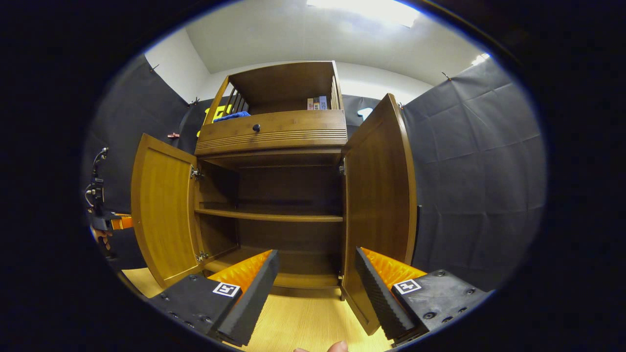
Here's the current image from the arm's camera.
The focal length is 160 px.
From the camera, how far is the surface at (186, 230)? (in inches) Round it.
Looks like 15 inches.
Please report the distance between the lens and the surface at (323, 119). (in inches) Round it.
18 inches.
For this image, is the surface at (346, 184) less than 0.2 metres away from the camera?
no
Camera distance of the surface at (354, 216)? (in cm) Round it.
Its depth is about 36 centimetres.
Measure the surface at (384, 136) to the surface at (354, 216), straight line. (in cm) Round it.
23 centimetres
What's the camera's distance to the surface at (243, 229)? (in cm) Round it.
Roughly 76 centimetres.
